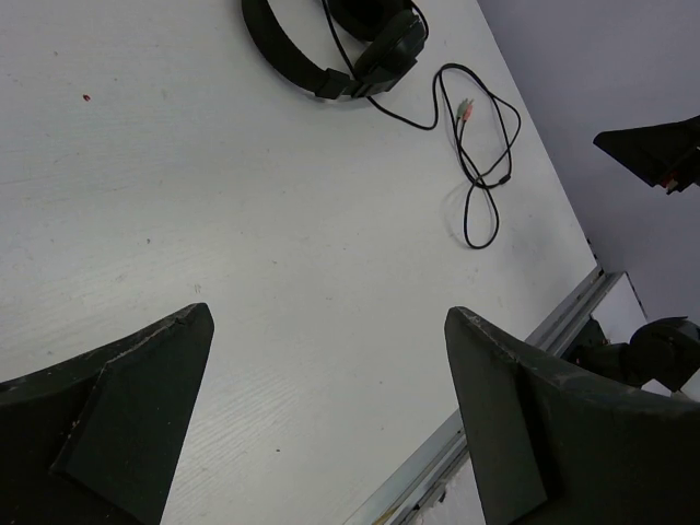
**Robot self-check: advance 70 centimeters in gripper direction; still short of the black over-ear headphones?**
No.

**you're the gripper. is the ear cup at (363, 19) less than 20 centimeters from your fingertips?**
No.

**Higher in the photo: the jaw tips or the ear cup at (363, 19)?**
The ear cup at (363, 19).

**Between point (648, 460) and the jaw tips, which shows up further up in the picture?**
The jaw tips.

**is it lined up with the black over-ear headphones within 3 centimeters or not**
No.

